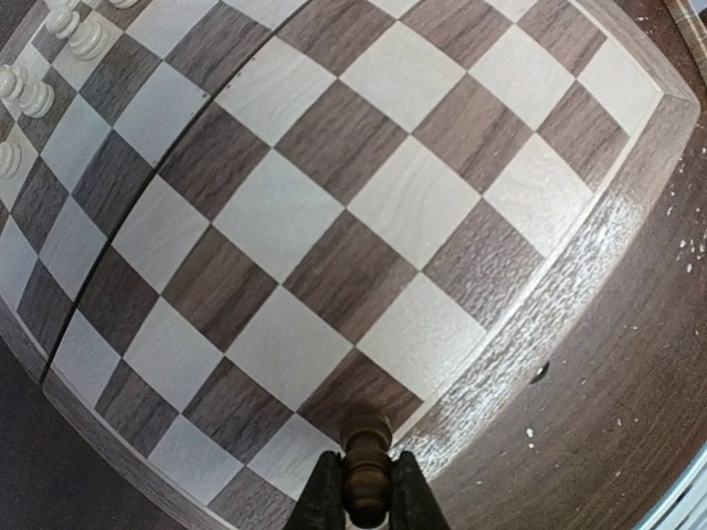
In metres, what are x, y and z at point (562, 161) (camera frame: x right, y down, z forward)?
(0.067, -0.038, 0.109)

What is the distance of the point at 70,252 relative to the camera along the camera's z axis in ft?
0.365

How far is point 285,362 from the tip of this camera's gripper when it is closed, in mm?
42

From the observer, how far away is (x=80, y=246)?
111 mm

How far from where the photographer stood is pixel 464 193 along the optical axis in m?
0.110

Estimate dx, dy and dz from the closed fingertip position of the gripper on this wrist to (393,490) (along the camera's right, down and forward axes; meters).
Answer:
(0.006, -0.004, -0.017)

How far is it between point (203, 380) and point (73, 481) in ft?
0.475

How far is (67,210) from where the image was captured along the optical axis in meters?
0.110

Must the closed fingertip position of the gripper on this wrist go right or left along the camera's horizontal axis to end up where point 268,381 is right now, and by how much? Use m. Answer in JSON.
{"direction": "left", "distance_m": 0.032}

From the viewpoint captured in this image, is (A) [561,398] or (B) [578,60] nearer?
(B) [578,60]

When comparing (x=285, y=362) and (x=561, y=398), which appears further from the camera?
(x=561, y=398)

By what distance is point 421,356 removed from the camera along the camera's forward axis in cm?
11.4

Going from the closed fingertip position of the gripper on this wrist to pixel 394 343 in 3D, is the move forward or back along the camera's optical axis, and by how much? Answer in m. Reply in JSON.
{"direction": "forward", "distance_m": 0.021}

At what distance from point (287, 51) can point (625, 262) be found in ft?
0.522

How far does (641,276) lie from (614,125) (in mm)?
71

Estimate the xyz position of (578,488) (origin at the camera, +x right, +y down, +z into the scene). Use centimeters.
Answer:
(10.8, 10.7, 14.5)

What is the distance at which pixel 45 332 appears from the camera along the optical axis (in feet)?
0.373

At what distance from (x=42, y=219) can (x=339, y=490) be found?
147 millimetres

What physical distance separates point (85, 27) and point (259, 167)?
0.100 m

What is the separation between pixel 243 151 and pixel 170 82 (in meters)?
0.042

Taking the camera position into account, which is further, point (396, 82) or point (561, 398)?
point (561, 398)

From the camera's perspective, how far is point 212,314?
11.3 cm

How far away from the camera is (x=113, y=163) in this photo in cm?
10.9

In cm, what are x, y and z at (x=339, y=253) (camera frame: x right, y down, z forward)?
(-0.7, -0.7, 11.2)

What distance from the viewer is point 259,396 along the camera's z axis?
0.115m
